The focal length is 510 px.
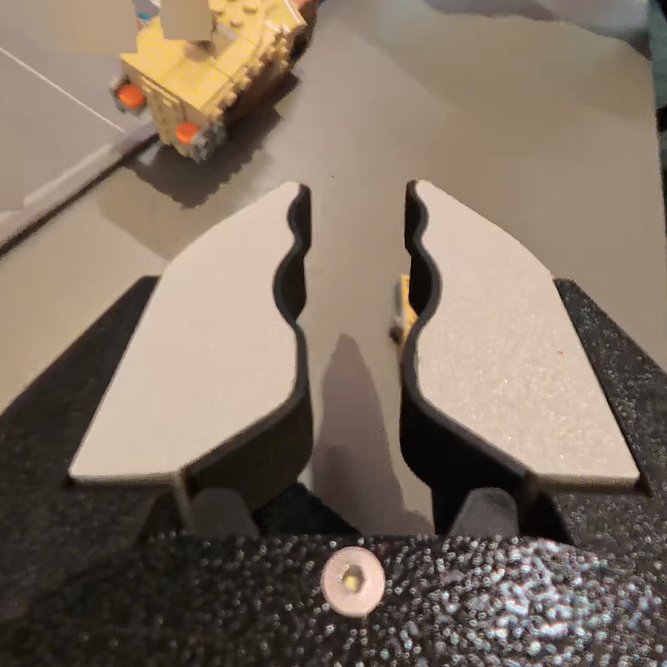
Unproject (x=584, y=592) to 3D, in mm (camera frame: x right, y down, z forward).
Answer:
(24, 23, 53)

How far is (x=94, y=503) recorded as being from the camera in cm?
6.6

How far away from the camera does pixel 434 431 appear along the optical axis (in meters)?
0.072

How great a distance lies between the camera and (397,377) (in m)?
0.193

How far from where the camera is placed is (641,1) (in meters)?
0.404

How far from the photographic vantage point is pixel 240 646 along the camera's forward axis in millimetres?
52

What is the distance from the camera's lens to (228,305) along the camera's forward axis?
0.089 m

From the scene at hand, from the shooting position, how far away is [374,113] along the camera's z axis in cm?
24.4

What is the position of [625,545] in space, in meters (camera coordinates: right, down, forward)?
(0.032, 0.022, 0.060)

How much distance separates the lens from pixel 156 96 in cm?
16.5

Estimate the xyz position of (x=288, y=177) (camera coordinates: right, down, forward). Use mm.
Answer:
(-19, -69, 213)

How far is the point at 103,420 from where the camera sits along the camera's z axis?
0.073 meters
